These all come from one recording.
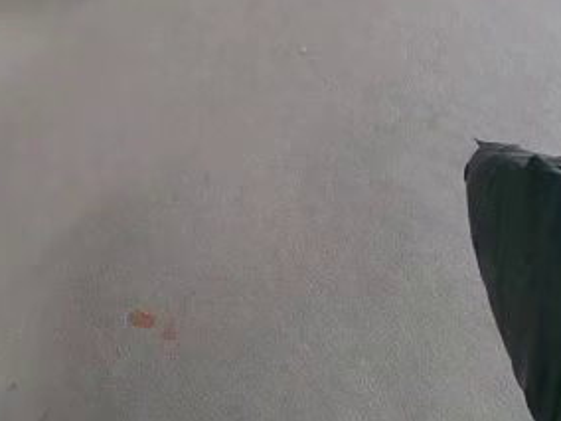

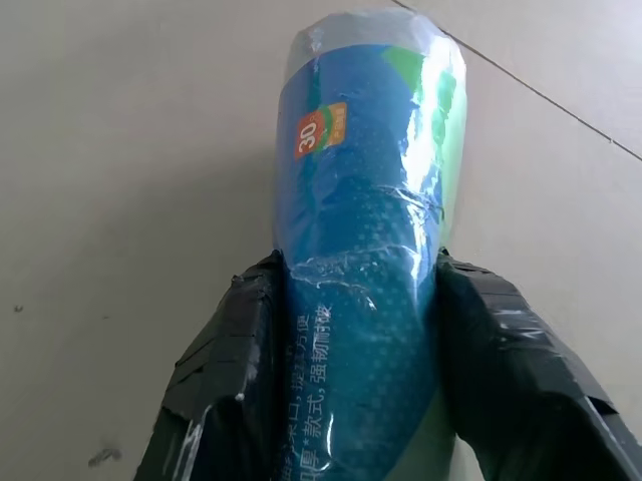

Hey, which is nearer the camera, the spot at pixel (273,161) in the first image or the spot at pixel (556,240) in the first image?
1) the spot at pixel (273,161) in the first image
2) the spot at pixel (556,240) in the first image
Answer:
2
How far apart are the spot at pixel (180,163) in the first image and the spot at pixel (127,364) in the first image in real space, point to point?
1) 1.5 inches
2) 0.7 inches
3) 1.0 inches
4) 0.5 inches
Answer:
1
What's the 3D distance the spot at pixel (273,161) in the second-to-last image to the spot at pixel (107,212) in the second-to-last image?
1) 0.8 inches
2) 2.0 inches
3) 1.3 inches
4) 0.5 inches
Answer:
3
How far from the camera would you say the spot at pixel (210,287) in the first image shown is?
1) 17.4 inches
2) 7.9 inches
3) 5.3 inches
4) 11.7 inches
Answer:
3
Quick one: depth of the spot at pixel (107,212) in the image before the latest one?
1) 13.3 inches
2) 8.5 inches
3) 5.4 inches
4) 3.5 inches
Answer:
3
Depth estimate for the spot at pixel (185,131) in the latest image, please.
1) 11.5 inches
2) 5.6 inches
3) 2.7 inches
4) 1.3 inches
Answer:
2
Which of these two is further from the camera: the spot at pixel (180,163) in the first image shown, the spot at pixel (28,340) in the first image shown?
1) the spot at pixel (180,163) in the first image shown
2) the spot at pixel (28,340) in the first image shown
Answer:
1
